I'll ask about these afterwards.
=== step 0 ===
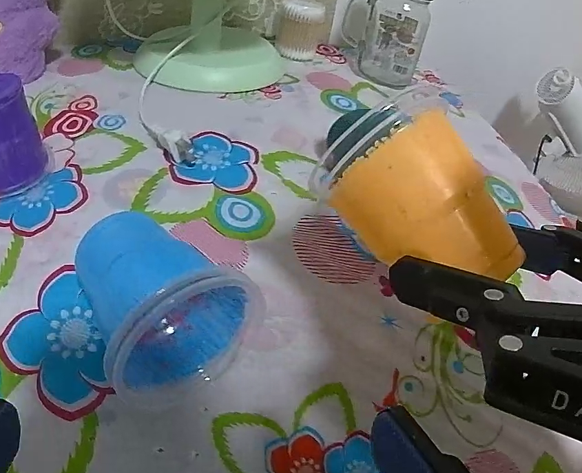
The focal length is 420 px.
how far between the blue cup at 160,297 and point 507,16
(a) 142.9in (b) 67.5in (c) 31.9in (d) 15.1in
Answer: c
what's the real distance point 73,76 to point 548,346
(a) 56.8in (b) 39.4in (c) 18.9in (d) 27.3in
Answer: c
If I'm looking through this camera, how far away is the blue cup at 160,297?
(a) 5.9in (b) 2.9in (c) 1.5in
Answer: a
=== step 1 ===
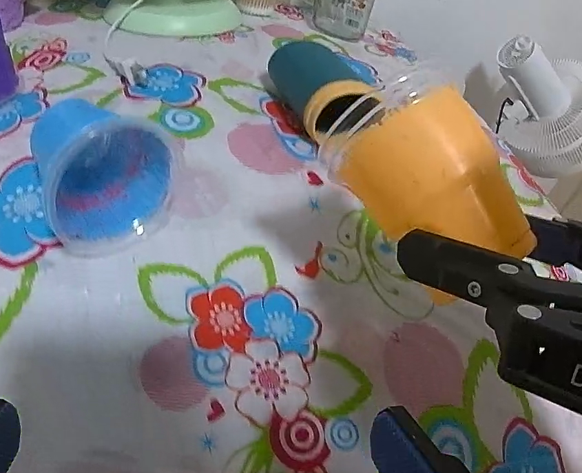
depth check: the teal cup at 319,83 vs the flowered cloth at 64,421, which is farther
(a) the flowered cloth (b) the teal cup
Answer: b
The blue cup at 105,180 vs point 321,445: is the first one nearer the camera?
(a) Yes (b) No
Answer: b
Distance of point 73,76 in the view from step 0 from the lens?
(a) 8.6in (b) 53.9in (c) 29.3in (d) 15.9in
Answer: d
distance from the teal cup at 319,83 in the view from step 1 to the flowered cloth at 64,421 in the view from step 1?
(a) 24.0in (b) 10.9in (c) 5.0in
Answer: b
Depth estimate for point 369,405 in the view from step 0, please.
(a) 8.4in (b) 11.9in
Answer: a
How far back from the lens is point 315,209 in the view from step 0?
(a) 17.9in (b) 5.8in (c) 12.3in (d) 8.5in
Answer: c
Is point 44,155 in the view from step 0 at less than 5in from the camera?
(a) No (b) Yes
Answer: a
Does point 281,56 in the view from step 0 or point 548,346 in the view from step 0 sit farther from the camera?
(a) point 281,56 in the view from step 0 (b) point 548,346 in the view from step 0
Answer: a
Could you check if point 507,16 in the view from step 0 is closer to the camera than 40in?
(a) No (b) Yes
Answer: b
